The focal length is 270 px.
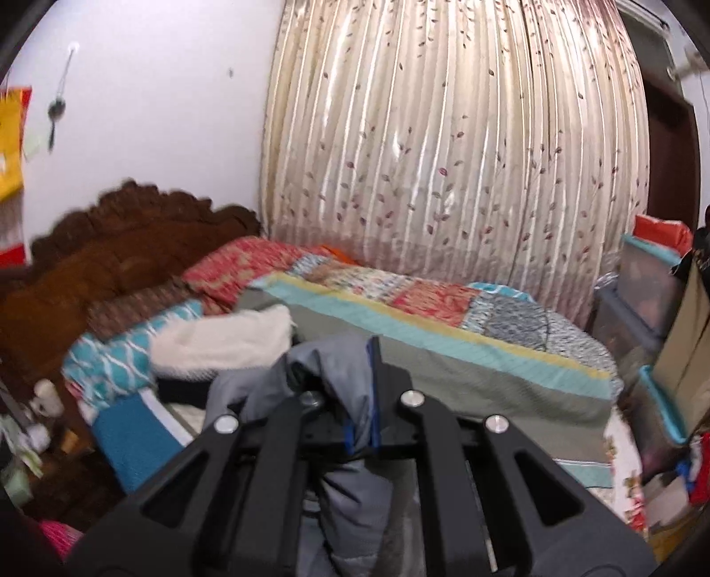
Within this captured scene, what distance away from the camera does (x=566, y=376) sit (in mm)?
626

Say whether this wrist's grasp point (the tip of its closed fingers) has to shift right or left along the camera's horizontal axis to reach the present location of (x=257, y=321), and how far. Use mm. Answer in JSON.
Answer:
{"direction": "left", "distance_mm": 319}

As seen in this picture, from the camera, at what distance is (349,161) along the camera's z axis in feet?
4.430

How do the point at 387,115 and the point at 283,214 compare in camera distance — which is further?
the point at 283,214

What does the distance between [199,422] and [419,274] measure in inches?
47.43

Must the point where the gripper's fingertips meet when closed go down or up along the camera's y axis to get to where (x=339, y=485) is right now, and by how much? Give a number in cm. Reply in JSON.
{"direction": "down", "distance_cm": 4.3}

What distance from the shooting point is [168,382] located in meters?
0.627

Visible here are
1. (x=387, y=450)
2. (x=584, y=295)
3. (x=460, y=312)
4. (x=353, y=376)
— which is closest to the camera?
(x=387, y=450)

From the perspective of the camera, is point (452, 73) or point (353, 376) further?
point (452, 73)

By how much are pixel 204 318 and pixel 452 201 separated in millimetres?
1182

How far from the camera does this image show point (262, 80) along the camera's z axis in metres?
1.223

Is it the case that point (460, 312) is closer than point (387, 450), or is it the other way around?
point (387, 450)

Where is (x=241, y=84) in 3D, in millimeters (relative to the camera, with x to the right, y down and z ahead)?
(-661, -1113, 1134)

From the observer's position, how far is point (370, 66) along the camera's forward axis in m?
1.111

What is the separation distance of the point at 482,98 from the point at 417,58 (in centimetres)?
39.0

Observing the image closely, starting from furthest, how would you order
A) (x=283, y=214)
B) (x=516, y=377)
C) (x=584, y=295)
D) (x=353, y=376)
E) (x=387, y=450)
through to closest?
(x=283, y=214) > (x=584, y=295) > (x=516, y=377) > (x=353, y=376) > (x=387, y=450)

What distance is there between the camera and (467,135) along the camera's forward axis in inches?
43.16

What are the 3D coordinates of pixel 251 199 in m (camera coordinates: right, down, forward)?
(-0.626, -0.490, 1.466)

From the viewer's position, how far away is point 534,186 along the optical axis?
1.055 metres

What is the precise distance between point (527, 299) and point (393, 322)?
61.0cm

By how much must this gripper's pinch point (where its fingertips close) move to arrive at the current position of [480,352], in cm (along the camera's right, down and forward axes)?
(36.6, 17.4, 62.1)

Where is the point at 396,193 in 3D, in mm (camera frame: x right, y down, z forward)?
(190, -452, 1325)

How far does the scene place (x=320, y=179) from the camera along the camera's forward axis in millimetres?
1441

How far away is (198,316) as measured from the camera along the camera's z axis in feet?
2.844

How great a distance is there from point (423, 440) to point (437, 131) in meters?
1.374

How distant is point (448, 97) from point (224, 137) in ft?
3.800

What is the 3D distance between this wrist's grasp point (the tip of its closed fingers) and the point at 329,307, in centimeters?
84.7
